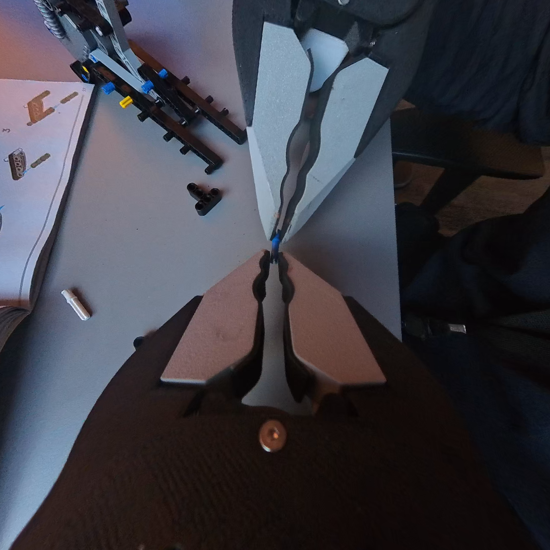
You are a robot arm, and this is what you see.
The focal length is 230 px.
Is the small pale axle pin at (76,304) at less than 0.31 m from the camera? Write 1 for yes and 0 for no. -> 1
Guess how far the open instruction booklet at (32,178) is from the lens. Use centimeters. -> 17
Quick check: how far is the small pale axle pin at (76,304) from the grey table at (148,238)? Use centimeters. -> 6
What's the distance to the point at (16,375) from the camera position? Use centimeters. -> 14
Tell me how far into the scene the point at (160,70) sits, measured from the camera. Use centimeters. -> 19
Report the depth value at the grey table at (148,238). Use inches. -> 7
